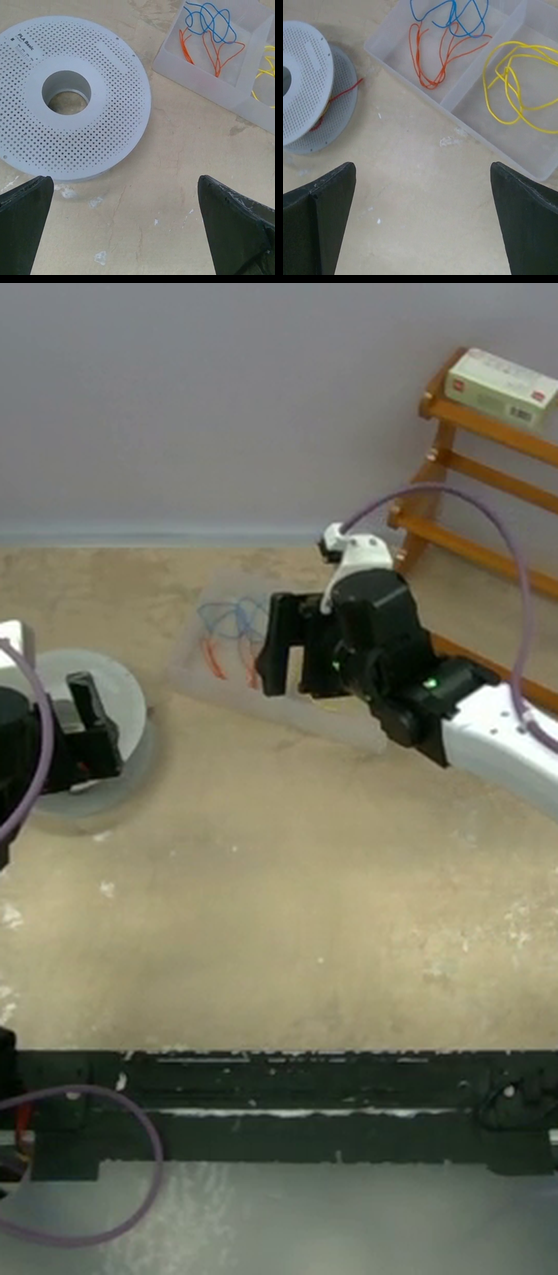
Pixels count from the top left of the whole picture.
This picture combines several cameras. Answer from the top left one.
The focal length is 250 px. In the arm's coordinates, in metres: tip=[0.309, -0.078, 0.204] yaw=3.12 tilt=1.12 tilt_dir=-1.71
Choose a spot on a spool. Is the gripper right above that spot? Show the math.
Spool: pixel (60, 105)
Going straight down, the gripper lands at: (97, 196)
Error right in the image ≈ -0.056 m
Error up in the image ≈ 0.122 m
Image right, in the arm's axes = (cos(yaw), sin(yaw)) = (cos(3.12), sin(3.12)) = (-1.000, 0.022)
Image up, in the arm's axes = (-sin(yaw), cos(yaw)) = (-0.022, -1.000)
Move = error right × image right + error up × image up = -0.056 × (-1.000, 0.022) + 0.122 × (-0.022, -1.000) = (0.053, -0.123) m
Target = tip + move = (0.309, -0.078) + (0.053, -0.123) = (0.362, -0.201) m
Distance to move = √(0.053² + (-0.123)²) = 0.134 m
Lined up (within 0.02 m)? 0.134 ≥ 0.02, so no
